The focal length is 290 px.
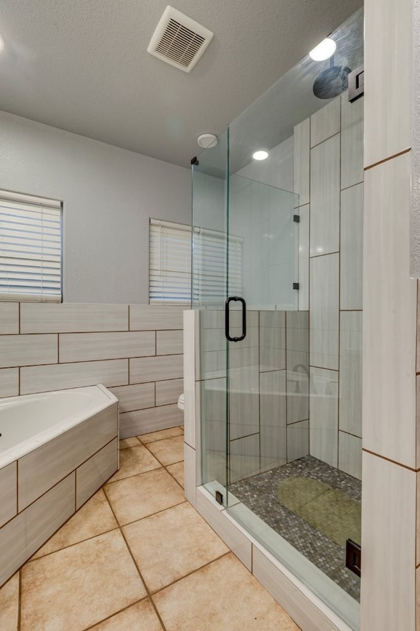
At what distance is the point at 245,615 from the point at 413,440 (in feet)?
3.11

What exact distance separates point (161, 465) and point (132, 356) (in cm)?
97

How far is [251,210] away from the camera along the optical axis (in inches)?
72.2

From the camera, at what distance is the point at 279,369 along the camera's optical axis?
1.91 meters

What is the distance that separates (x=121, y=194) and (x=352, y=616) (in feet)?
9.84

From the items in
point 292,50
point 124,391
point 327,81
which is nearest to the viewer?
point 327,81

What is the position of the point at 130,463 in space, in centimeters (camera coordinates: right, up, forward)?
(-61, -112, 219)

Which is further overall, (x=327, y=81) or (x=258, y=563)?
(x=327, y=81)

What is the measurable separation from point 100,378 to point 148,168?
6.71ft

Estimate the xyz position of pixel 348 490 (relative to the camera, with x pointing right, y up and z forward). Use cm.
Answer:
(57, -72, 119)

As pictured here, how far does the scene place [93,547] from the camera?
1.39 m

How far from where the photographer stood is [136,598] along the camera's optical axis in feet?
3.71

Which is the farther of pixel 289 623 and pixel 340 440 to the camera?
pixel 340 440

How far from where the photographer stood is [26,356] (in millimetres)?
2211

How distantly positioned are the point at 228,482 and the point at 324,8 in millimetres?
2489

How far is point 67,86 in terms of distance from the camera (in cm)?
194

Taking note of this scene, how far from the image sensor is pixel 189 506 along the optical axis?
5.53ft

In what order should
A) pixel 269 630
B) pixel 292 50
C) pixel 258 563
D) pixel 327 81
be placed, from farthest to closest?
pixel 292 50 > pixel 327 81 > pixel 258 563 > pixel 269 630

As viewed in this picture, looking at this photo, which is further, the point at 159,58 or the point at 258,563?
the point at 159,58

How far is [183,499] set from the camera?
1.75 m

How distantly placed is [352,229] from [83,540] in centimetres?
205

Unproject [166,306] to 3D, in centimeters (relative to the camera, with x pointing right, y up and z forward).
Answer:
(-43, 8, 287)

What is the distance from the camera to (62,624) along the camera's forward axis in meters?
1.04
